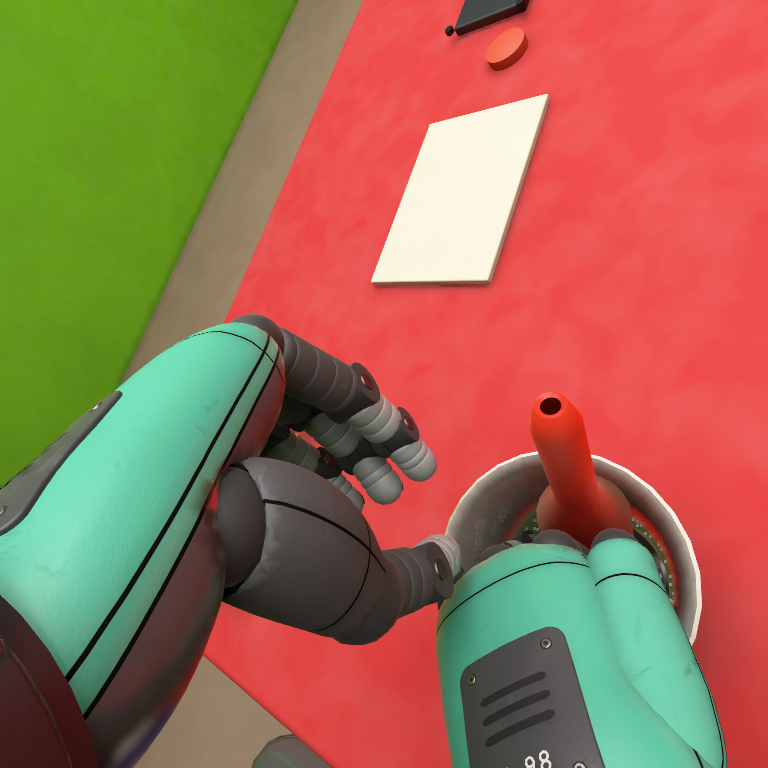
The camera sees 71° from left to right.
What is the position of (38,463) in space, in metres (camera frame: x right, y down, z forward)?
(-0.059, 0.014, 0.091)

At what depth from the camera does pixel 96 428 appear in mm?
96

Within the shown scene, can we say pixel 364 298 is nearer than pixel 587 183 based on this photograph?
No

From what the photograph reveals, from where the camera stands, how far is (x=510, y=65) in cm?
55.8

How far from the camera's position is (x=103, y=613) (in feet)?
0.225

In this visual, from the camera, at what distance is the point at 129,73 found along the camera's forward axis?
2464 mm

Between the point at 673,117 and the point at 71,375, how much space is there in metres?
2.609

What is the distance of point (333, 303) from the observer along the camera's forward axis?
588 mm

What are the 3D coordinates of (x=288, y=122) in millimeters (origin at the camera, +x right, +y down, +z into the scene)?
(-461, -1262, 2570)

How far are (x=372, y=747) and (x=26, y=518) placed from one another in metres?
0.381

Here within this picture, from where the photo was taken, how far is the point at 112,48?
240.0 centimetres

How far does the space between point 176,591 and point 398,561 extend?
7.2 cm

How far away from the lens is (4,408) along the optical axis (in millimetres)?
2253

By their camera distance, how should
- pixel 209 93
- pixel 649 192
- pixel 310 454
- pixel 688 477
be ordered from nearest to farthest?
pixel 310 454
pixel 688 477
pixel 649 192
pixel 209 93

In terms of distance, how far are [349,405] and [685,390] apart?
26.3 centimetres

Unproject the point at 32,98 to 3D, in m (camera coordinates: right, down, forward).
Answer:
(-1.453, -1.180, 2.201)

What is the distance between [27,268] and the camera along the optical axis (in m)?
2.256

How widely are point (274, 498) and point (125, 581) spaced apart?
0.030m

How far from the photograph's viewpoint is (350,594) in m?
0.110

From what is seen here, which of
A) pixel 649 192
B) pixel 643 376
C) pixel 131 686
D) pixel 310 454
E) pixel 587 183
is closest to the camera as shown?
pixel 131 686

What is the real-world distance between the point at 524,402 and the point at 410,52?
0.531m

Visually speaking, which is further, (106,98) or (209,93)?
(209,93)

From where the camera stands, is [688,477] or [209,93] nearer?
[688,477]
